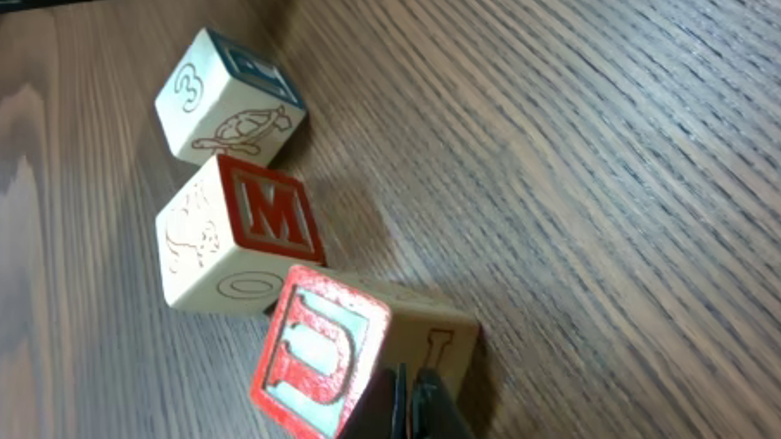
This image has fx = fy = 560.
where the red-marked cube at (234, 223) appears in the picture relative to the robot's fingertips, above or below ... above
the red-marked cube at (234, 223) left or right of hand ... left
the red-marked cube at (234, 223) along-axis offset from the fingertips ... 46 mm
